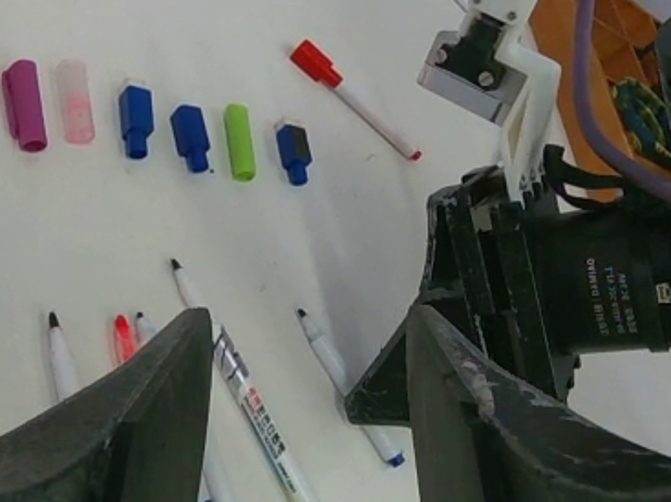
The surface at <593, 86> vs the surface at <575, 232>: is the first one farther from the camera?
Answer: Yes.
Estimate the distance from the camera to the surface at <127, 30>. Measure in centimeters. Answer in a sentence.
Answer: The z-distance from the camera to the surface at <127, 30> is 36.3 cm.
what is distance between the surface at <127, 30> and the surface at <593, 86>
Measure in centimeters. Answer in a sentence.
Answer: The distance of the surface at <127, 30> from the surface at <593, 86> is about 42.3 cm.
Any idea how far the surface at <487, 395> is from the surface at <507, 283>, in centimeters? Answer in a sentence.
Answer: From the surface at <487, 395> to the surface at <507, 283> it is 17.4 cm.
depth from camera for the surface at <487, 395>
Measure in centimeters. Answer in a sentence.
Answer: The camera sees the surface at <487, 395> at a depth of 9.7 cm.
